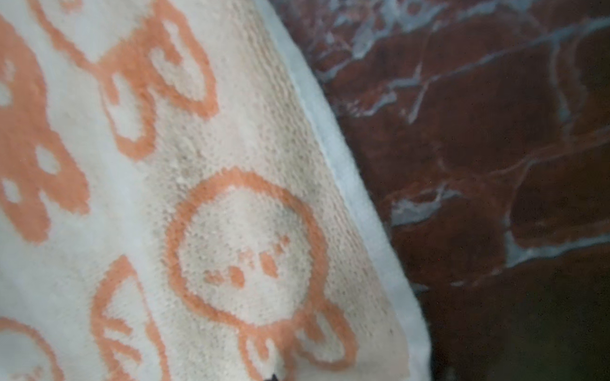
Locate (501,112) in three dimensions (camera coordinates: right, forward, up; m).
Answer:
(0.047, 0.071, 0.017)

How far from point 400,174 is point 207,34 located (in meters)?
0.06

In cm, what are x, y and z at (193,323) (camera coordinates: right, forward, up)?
(-3.4, 10.3, -3.9)

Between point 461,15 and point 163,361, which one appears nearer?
point 461,15

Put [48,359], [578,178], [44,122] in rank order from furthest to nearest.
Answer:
[48,359]
[44,122]
[578,178]

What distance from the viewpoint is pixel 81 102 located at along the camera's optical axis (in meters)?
0.10

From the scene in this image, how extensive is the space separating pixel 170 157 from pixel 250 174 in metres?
0.02

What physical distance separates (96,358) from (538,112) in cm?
15.4

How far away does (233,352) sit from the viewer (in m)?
0.10

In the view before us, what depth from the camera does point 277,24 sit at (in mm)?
82

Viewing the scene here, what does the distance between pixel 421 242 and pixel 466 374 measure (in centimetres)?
4.0

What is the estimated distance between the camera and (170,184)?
0.311 ft

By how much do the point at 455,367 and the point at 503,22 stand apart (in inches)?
3.34

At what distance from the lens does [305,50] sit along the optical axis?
8.2 centimetres

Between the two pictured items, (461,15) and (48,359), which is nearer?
(461,15)

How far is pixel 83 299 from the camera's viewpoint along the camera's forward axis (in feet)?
0.38

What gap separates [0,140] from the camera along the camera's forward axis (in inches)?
4.34

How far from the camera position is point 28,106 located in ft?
0.34

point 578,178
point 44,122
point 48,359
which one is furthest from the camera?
point 48,359

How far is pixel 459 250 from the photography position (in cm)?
7.9

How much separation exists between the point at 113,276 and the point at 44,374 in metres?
0.06

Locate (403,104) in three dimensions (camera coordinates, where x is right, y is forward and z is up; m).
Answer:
(0.025, 0.077, 0.020)

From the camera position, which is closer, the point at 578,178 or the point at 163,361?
the point at 578,178
